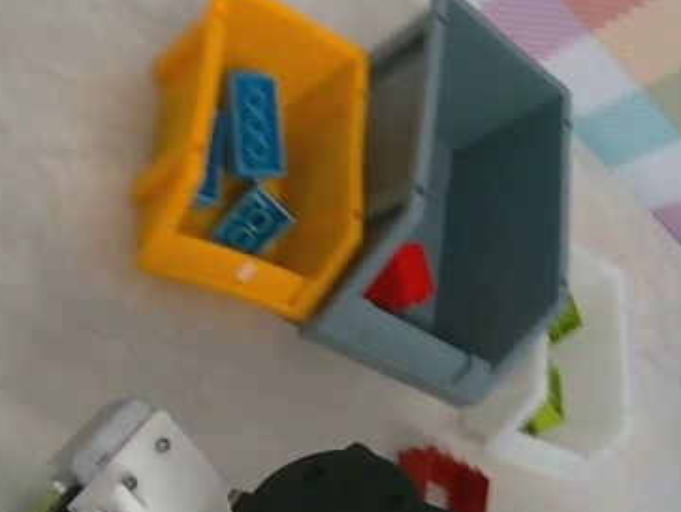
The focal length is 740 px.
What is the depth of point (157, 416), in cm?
27.7
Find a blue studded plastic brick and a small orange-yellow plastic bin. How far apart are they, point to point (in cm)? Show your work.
Blue studded plastic brick: pixel (253, 226), depth ≈ 46.7 cm
Small orange-yellow plastic bin: pixel (247, 31), depth ≈ 46.6 cm
Offset across the image ≈ 12.4 cm
Depth offset = 46.7 - 46.6 = 0.1 cm
Total distance = √(offset across the image² + depth offset²) = √(12.4² + 0.1²) = 12.4 cm
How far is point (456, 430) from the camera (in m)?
0.573
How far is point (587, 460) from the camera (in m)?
0.588
